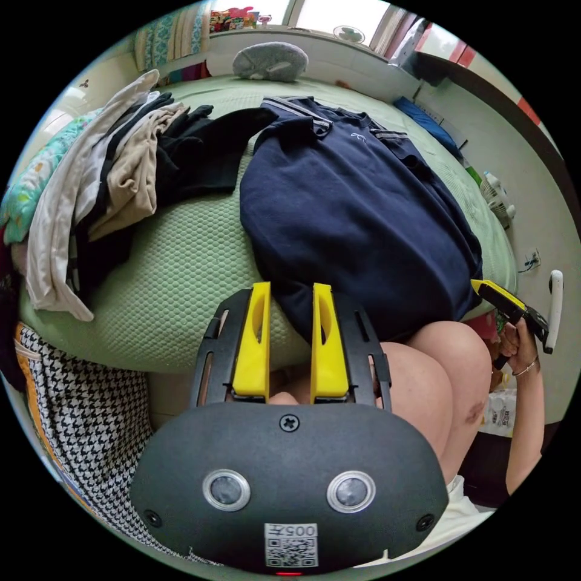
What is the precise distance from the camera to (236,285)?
18.4 centimetres

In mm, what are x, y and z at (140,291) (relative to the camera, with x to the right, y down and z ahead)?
(-187, -5, 159)

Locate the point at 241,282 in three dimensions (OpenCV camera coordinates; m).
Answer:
(-0.056, -0.015, 0.185)

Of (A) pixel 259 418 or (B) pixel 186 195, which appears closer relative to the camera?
(A) pixel 259 418

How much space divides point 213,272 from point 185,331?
3.05 inches

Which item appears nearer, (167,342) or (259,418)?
(259,418)

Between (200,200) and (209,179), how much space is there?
3.5 cm

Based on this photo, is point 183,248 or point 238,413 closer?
point 238,413

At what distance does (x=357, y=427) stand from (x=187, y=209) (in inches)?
10.69

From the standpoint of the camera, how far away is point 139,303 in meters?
0.157

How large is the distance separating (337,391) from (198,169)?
29.7 cm

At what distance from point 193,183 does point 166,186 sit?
0.131 feet

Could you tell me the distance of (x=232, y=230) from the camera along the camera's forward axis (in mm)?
194

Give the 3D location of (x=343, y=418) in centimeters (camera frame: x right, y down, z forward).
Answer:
(1.7, 4.2, 4.7)

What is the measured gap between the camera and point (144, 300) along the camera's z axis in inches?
6.29

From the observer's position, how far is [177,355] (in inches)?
6.93

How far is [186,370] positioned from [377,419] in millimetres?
229

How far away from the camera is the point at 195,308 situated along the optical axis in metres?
0.173

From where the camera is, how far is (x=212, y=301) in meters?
0.177

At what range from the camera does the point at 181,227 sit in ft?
0.600

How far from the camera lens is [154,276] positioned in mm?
166
